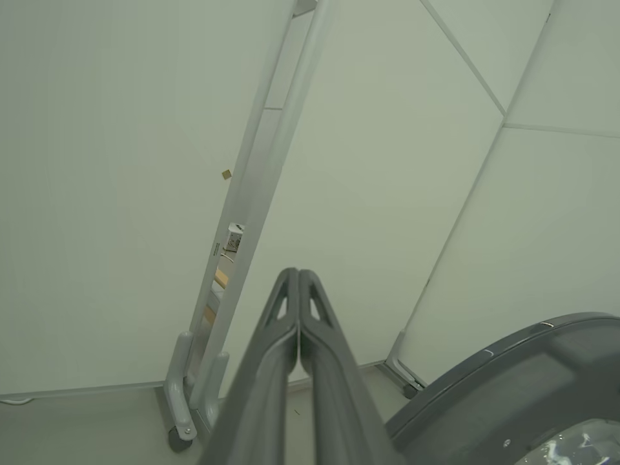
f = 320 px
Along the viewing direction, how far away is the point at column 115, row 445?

about 0.661 metres

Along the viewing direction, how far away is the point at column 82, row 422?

about 0.688 metres

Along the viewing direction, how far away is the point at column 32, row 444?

about 0.602 metres

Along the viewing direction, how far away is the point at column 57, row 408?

about 0.699 metres

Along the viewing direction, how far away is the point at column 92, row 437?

about 0.660 metres

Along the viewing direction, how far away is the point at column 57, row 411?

about 0.694 metres

